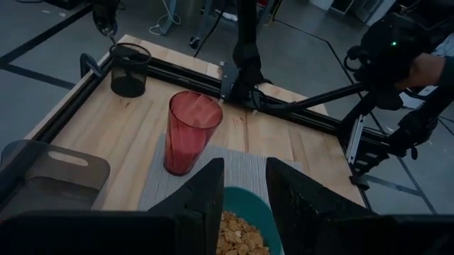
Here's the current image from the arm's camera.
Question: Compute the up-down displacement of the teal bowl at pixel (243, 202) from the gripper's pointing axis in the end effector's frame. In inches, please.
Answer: 8.4 down

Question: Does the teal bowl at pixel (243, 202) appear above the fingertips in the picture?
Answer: no

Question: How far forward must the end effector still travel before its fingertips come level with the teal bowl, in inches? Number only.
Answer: 9.9

